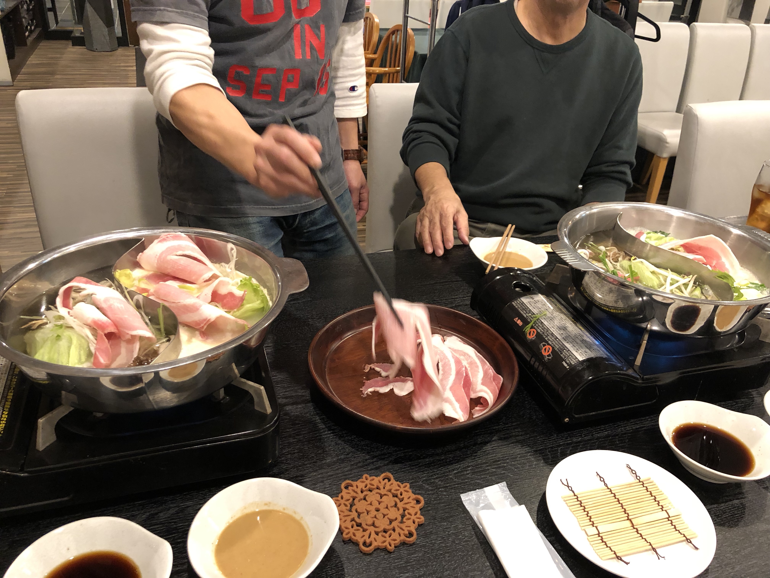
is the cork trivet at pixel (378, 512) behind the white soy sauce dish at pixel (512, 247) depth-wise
Nope
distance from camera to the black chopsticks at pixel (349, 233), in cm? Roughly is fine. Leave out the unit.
78
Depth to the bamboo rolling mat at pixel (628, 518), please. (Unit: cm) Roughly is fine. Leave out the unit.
71
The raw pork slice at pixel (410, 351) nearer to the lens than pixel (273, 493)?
Nope
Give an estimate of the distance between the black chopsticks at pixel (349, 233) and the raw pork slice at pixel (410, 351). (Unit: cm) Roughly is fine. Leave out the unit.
15
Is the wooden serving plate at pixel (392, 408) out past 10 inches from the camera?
Yep
